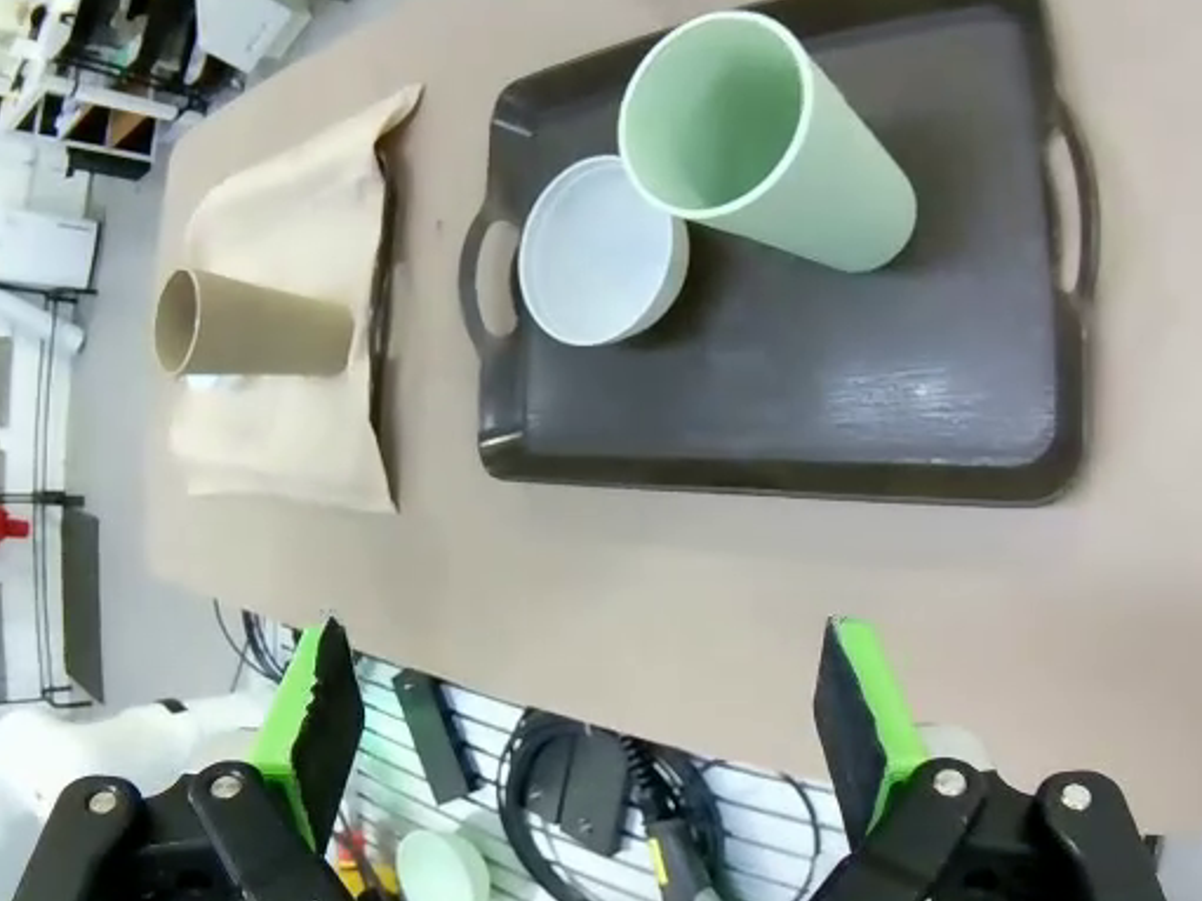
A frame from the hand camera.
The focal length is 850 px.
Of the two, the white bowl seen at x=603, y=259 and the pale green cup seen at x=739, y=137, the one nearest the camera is the pale green cup.
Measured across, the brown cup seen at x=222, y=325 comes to 0.070 m.
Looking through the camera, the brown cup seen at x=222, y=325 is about 0.611 m away.
